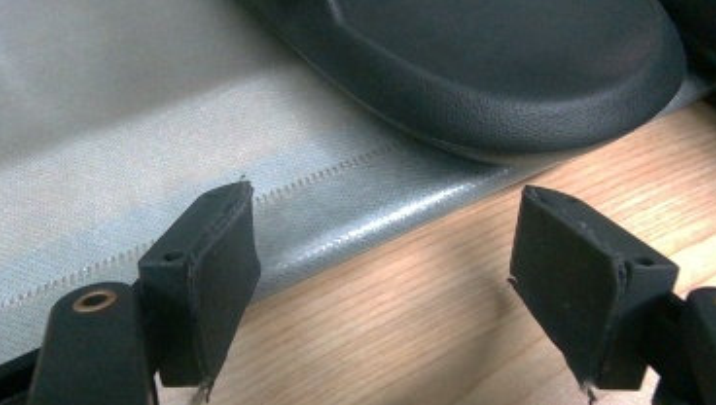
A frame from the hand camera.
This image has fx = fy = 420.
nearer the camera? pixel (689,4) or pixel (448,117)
Pixel (448,117) is the nearer one.
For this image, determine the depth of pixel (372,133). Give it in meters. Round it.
That's 0.14 m.
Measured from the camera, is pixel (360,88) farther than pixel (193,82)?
No
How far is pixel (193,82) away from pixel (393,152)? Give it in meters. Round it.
roughly 0.08 m
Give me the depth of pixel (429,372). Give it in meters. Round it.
Looks like 0.10 m.
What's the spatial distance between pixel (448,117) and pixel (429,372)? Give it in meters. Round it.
Just about 0.06 m.
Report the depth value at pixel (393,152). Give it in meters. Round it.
0.13 m from the camera.
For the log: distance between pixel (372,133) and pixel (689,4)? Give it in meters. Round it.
It's about 0.10 m.
